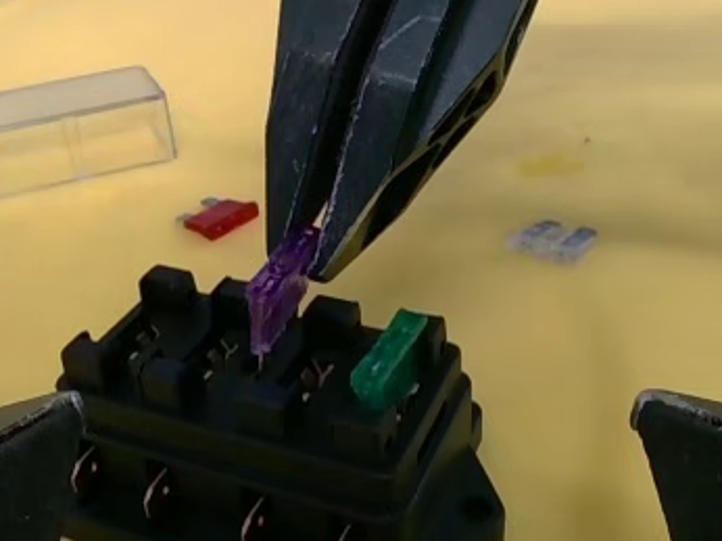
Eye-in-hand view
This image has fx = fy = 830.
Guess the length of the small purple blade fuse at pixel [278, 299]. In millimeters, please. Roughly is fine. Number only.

21

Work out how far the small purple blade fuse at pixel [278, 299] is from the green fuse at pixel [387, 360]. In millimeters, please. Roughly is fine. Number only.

21

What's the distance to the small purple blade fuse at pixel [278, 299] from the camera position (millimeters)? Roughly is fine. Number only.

133

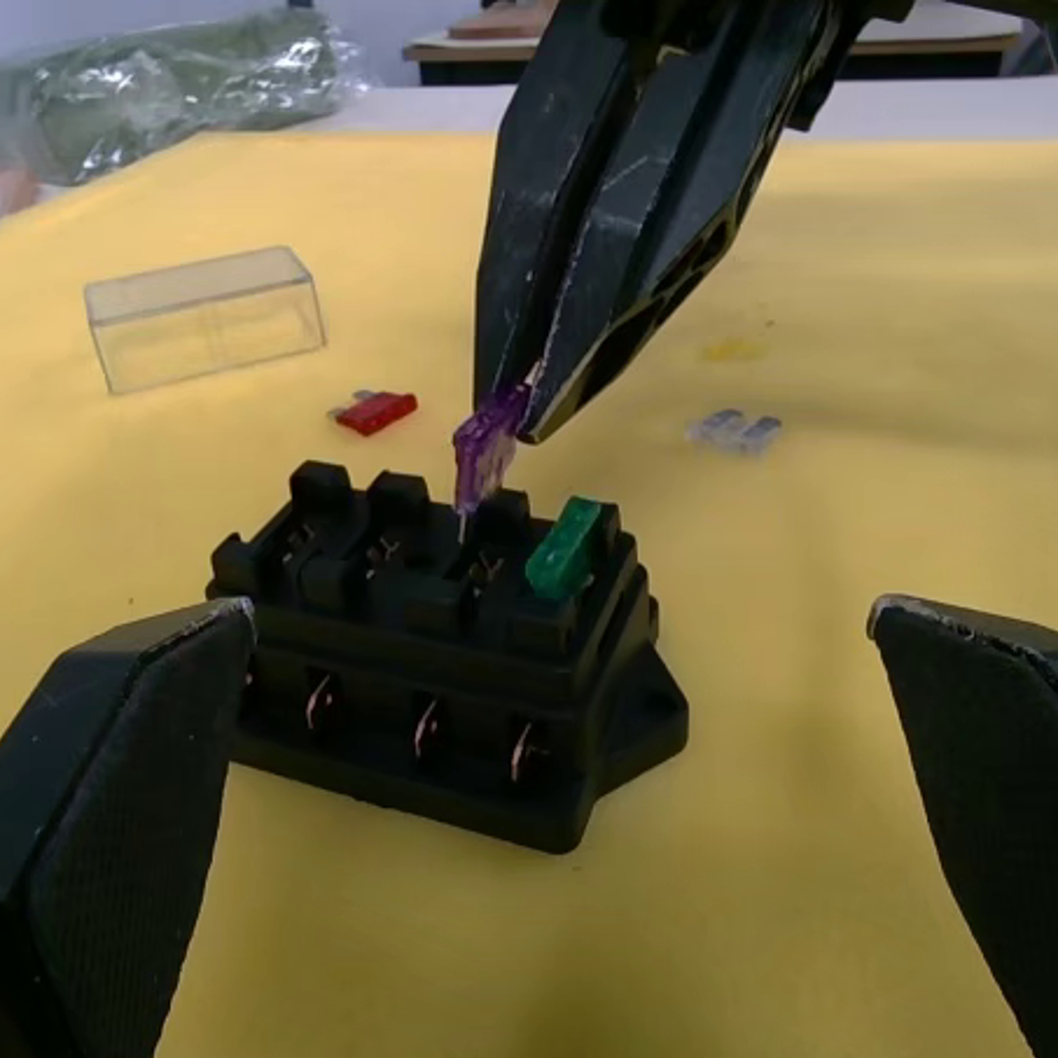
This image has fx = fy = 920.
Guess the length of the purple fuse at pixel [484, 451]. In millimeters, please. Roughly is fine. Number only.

19

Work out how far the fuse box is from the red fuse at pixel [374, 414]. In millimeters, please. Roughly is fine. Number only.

124

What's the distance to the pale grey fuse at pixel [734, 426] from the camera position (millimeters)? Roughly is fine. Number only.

222

